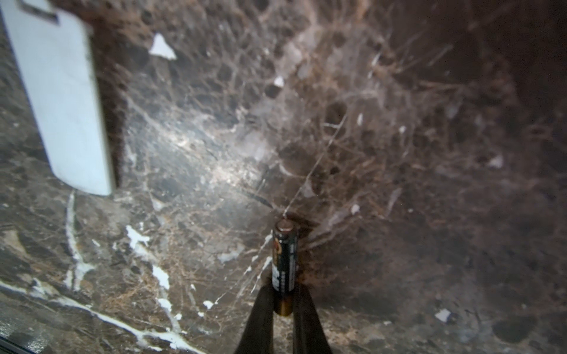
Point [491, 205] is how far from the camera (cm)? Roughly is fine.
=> 7 cm
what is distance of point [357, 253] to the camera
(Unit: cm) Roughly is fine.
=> 8 cm
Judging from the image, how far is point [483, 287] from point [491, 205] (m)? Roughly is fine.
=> 0.04 m
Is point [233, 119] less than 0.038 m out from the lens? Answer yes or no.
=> no
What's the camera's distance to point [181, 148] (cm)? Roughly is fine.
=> 8 cm
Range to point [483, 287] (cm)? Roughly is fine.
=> 8 cm
